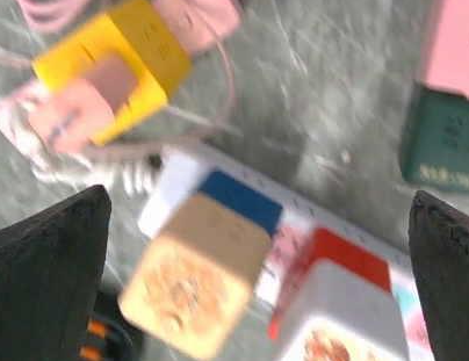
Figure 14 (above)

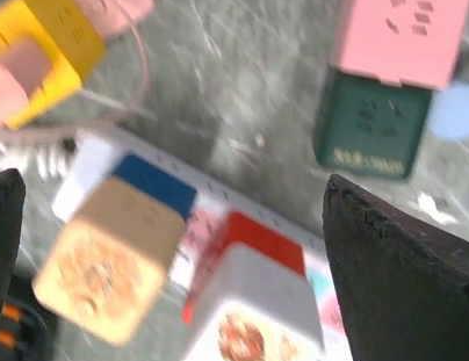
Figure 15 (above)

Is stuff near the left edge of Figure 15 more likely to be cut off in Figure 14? no
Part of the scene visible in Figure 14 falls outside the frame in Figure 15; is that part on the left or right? left
